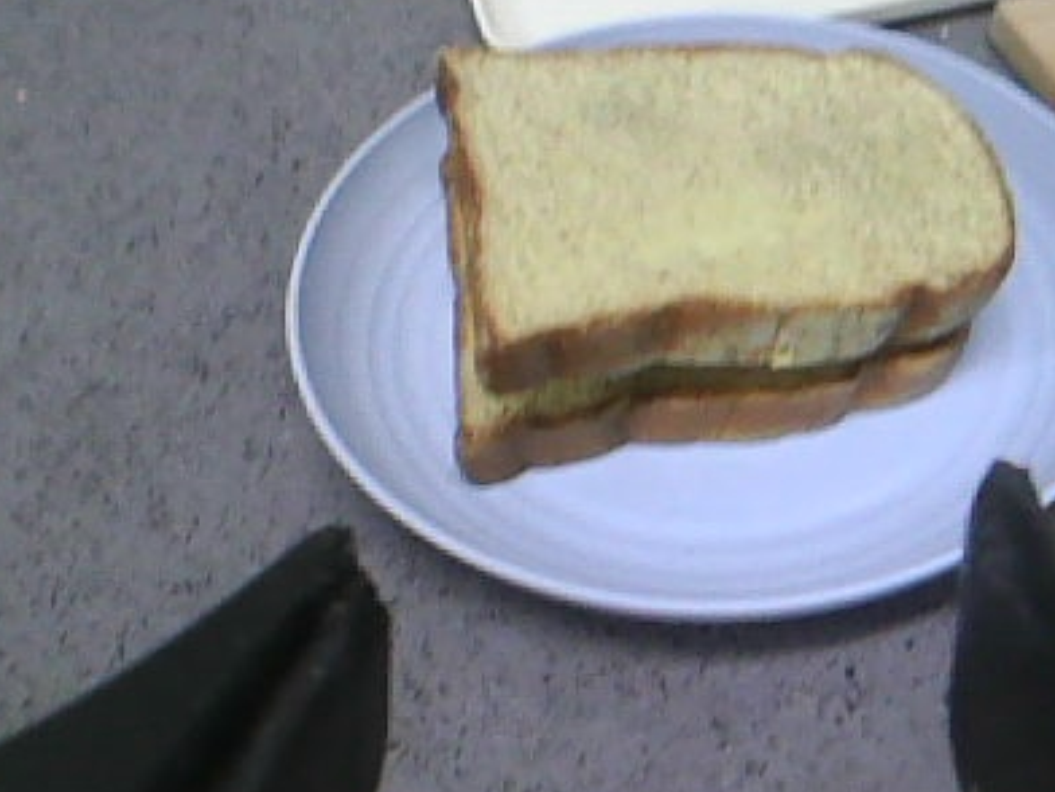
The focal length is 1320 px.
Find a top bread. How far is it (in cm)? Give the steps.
Pixel: (674, 206)
Endpoints: (453, 222), (1003, 178)
Size in the image = √((1003 − 453)² + (222 − 178)²) = 552 px
Actual size ≈ 14.2 cm
Depth = focal length × actual size / size in the image = 1320 × 14.2 / 552 = 34.0 cm
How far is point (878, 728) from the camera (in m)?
0.29
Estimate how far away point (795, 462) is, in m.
0.34
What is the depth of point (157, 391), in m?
0.36
